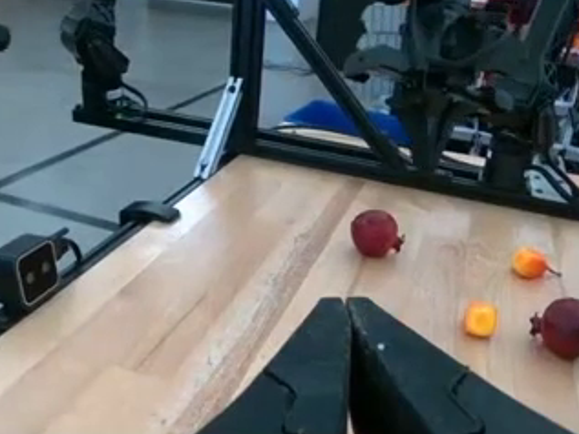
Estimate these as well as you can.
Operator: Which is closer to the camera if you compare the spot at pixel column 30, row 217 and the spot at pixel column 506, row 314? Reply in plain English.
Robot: The spot at pixel column 506, row 314 is closer.
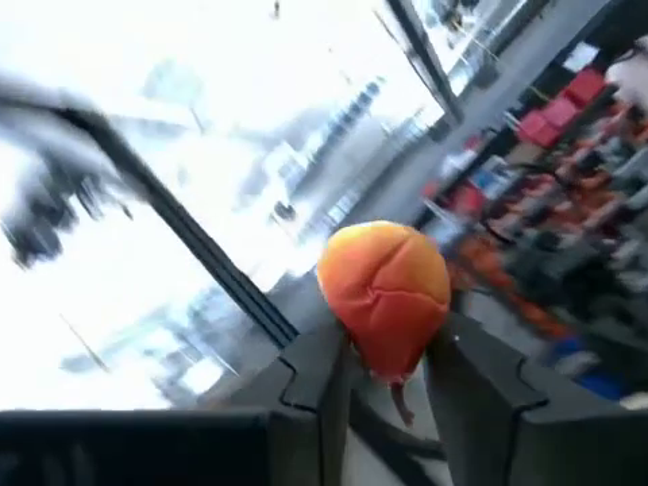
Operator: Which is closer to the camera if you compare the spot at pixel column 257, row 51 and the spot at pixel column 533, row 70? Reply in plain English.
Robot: The spot at pixel column 257, row 51 is closer.
